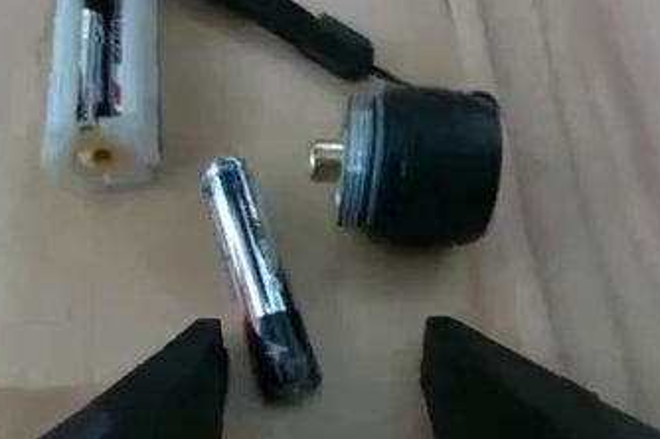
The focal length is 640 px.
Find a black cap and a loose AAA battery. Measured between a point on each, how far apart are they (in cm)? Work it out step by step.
Black cap: at (421, 165), depth ≈ 9.6 cm
Loose AAA battery: at (259, 275), depth ≈ 10.5 cm
Difference in the image plane ≈ 3.0 cm
Depth difference = 10.5 - 9.6 = 0.9 cm
Straight-line distance = √(difference in the image plane² + depth difference²) = √(3.0² + 0.9²) = 3.1 cm
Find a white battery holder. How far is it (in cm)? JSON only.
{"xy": [103, 60], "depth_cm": 11.7}
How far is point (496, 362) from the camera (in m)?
0.085
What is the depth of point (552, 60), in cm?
13.3
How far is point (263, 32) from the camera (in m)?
0.135
